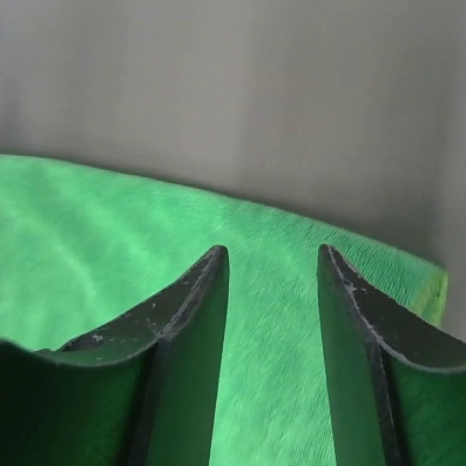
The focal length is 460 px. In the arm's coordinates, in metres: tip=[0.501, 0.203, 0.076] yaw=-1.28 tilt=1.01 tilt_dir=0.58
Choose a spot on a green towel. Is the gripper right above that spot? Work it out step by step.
Green towel: at (53, 247)
Going straight down, the gripper lands at: (324, 248)
Offset right in the picture ≈ -0.162 m
Offset up in the picture ≈ -0.004 m
Picture right, in the arm's axes = (cos(yaw), sin(yaw)) = (cos(-1.28), sin(-1.28)) = (0.287, -0.958)
Picture up, in the arm's axes = (-sin(yaw), cos(yaw)) = (0.958, 0.287)
Move = offset right · picture right + offset up · picture up = -0.162 · (0.287, -0.958) + (-0.004) · (0.958, 0.287) = (-0.050, 0.154) m
Target = tip + move = (0.501, 0.203) + (-0.050, 0.154) = (0.451, 0.357) m
Length of the move = √((-0.050)² + 0.154²) = 0.162 m
Lined up (within 0.02 m)? 0.162 ≥ 0.02, so no
